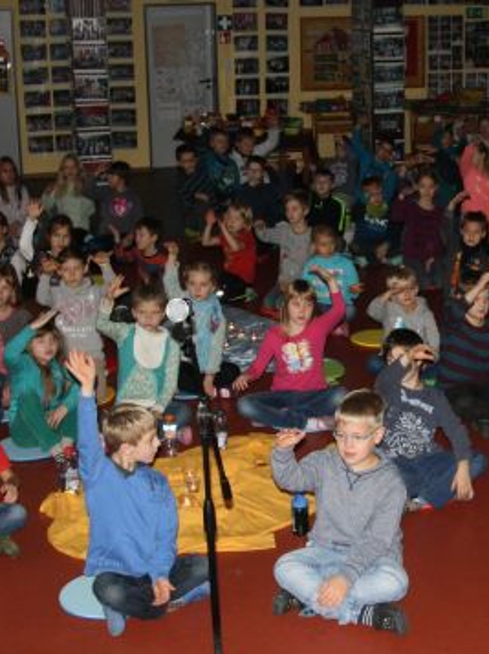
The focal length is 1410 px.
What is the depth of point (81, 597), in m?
6.168
